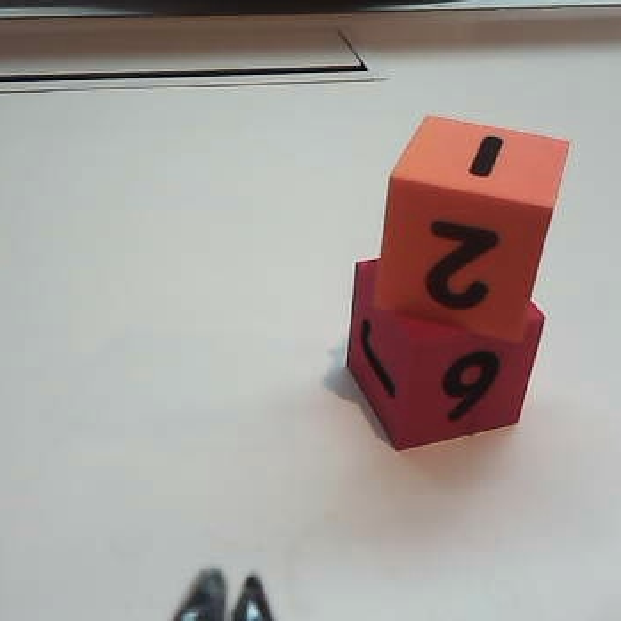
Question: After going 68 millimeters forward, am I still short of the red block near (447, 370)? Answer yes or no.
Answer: yes

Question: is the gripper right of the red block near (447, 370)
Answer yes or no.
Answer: no

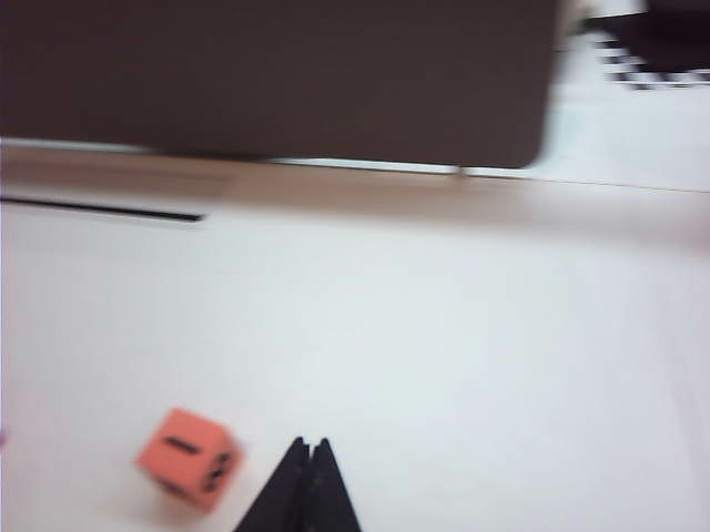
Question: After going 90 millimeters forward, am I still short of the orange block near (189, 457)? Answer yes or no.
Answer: yes

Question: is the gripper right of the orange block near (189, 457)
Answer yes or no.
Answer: yes

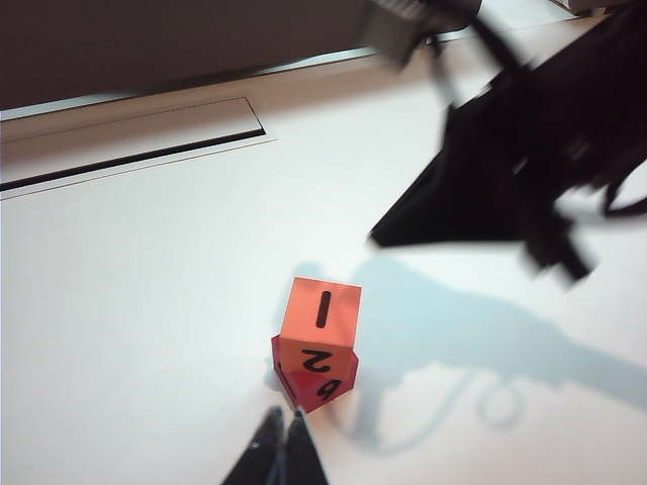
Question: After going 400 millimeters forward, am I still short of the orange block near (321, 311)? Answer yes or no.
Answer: no

